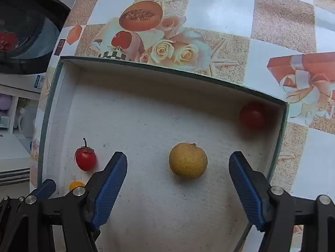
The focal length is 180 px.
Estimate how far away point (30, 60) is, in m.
0.547
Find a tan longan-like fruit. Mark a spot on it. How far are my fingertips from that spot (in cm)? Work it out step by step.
Where the fingertips would meet: at (179, 158), depth ≈ 12.9 cm
Tan longan-like fruit: at (188, 160), depth ≈ 12.3 cm
Ahead = object depth − fingertip depth = 12.3 − 12.9 = -0.6 cm
Right of the fingertips ≈ 0.6 cm
Down from the fingertips ≈ 0.0 cm
Straight-line distance = √(ahead² + right² + down²) = √((-0.6)² + 0.6² + 0.0²) = 0.8 cm
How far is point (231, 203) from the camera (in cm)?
12.9
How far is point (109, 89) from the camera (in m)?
0.170
